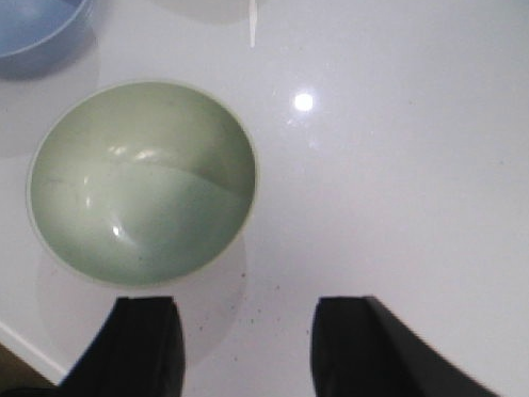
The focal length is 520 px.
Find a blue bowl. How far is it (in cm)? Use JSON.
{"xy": [1, 13], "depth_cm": 41.9}
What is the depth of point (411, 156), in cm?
36.7
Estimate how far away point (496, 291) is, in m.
0.332
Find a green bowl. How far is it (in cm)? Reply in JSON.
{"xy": [144, 173], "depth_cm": 34.8}
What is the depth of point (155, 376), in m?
0.087
